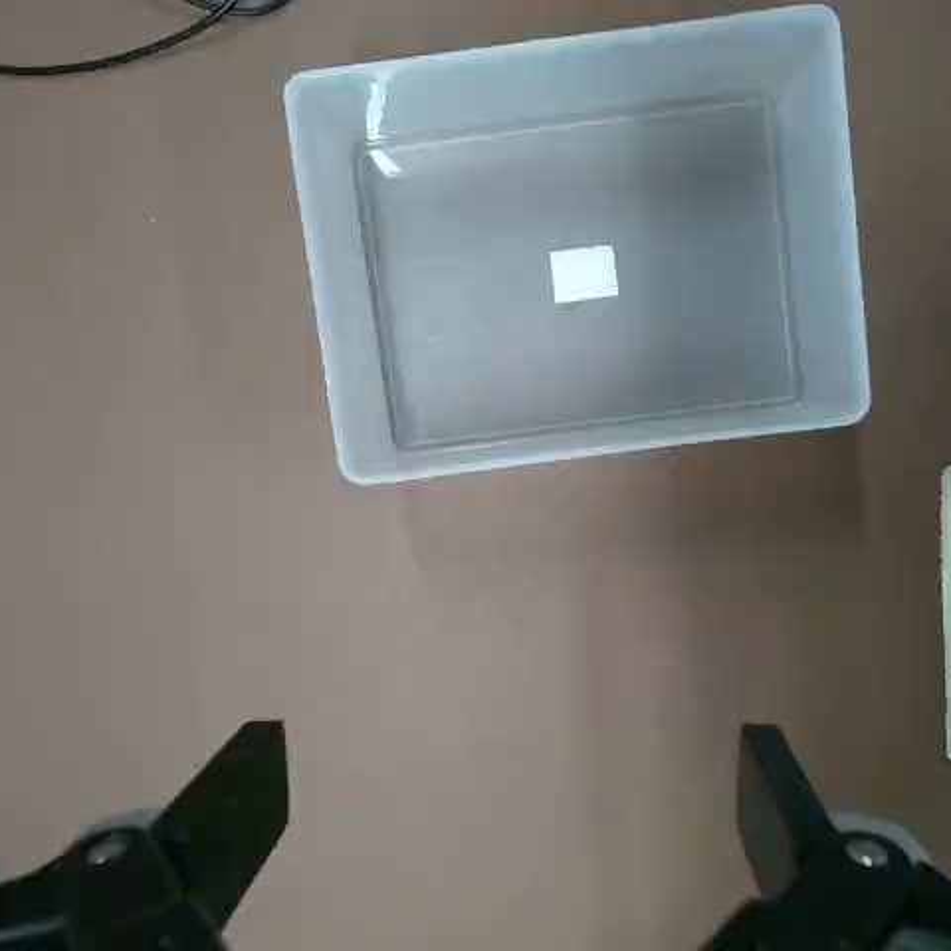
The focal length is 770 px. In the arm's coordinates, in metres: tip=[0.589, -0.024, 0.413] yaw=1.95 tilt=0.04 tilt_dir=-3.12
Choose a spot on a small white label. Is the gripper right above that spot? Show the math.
Small white label: pixel (583, 272)
Where the gripper would land: (549, 503)
Gap right in the image ~ 0.026 m
Gap up in the image ~ 0.167 m
Image right, in the arm's axes = (cos(yaw), sin(yaw)) = (cos(1.95), sin(1.95)) = (-0.370, 0.929)
Image up, in the arm's axes = (-sin(yaw), cos(yaw)) = (-0.929, -0.370)
Move = gap right * image right + gap up * image up = 0.026 * (-0.370, 0.929) + 0.167 * (-0.929, -0.370) = (-0.165, -0.038) m
Goal = tip + move = (0.589, -0.024) + (-0.165, -0.038) = (0.424, -0.062) m
Distance to move = sqrt((-0.165)**2 + (-0.038)**2) = 0.169 m
Lined up (within 0.02 m)? 0.169 >= 0.02, so no
